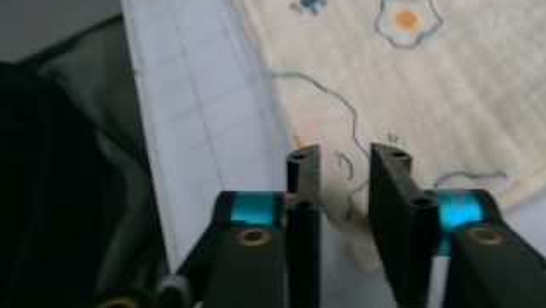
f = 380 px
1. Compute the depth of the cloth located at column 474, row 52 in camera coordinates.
About 5.4 inches from the camera.
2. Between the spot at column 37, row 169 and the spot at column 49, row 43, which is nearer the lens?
The spot at column 37, row 169 is nearer the lens.
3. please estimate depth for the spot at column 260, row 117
The camera is 6.1 inches from the spot at column 260, row 117.
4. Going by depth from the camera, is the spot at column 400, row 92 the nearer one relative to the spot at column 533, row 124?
No
